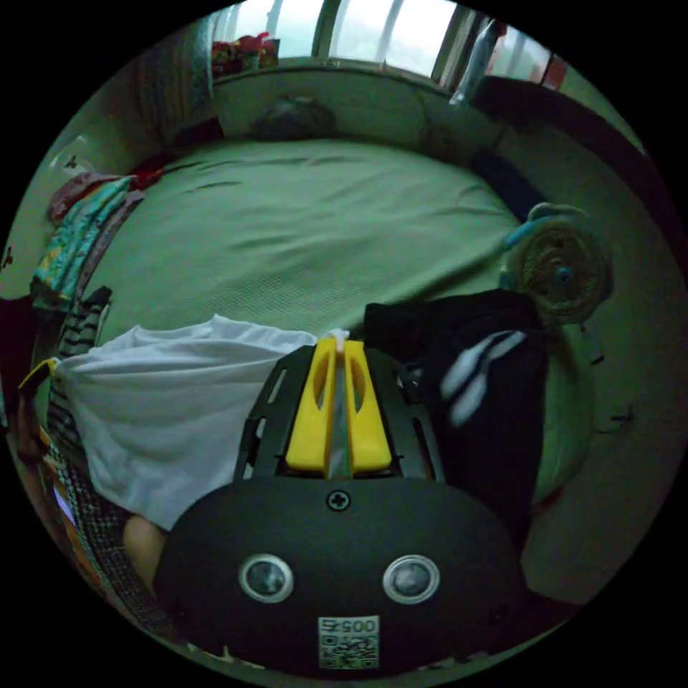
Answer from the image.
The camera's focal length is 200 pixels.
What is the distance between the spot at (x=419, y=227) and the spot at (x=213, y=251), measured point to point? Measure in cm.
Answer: Approx. 48.3 centimetres.
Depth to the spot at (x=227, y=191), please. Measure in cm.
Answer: Approx. 42.8 centimetres.
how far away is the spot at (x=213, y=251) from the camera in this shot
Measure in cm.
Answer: Approx. 34.0 centimetres.
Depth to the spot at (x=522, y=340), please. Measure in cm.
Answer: Approx. 19.3 centimetres.
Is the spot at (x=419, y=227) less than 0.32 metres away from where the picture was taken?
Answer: No.
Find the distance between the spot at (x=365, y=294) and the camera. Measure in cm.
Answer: Approx. 34.3 centimetres.
